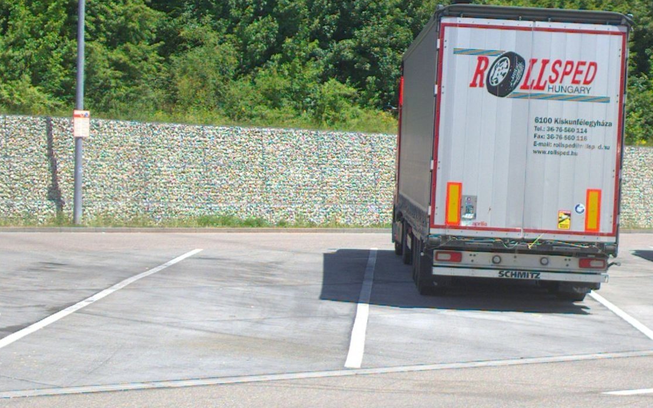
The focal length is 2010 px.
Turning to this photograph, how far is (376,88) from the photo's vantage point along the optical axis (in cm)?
6097

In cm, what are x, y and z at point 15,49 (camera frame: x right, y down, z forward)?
(-772, -382, 5040)

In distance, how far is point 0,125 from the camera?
47.6 m

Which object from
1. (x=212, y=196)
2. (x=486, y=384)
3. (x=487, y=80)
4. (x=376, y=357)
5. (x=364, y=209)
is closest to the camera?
(x=486, y=384)

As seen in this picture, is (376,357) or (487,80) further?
(487,80)

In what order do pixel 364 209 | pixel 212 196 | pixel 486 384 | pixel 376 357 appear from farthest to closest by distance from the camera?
pixel 364 209 > pixel 212 196 > pixel 376 357 > pixel 486 384

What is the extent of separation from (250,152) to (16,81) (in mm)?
6279

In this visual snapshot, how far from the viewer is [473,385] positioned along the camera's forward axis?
674 inches

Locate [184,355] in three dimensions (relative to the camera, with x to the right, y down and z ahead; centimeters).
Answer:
(-138, 145, 1950)

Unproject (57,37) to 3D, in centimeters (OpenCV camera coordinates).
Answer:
(-684, -421, 5159)

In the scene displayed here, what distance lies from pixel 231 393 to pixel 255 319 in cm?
755

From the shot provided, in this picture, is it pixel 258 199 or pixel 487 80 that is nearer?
pixel 487 80

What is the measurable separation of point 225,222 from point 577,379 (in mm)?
32925

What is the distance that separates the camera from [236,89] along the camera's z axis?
5628cm

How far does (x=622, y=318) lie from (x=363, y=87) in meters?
31.9

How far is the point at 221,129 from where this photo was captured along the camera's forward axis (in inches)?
2050

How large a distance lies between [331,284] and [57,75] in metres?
23.2

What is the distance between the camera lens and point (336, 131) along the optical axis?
2158 inches

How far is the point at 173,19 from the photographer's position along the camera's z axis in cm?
5346

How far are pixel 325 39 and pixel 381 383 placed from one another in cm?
4077

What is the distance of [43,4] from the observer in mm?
51755

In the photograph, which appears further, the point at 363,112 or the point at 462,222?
the point at 363,112

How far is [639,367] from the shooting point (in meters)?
19.4
